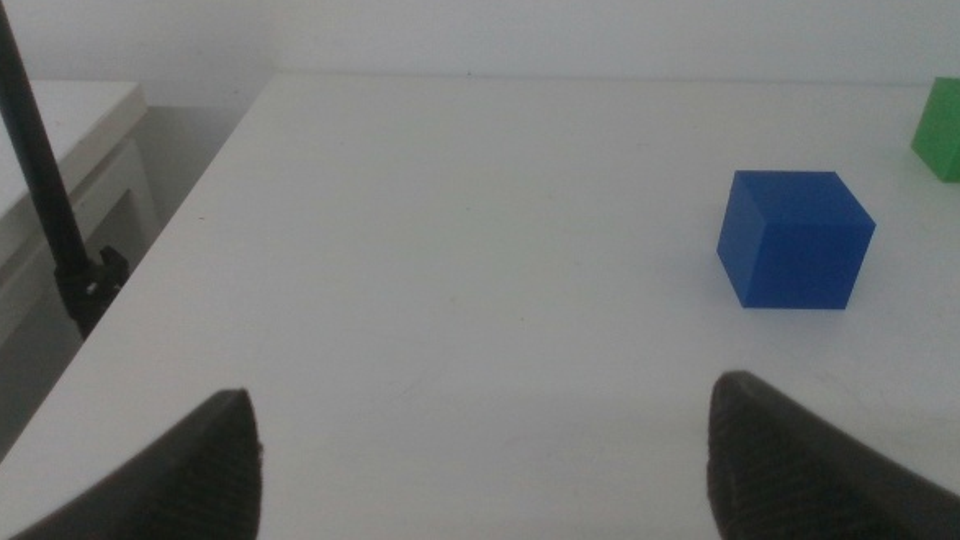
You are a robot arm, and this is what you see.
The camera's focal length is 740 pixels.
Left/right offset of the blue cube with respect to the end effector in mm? Around 145 mm right.
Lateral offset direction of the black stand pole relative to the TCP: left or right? Pretty sure it's left.
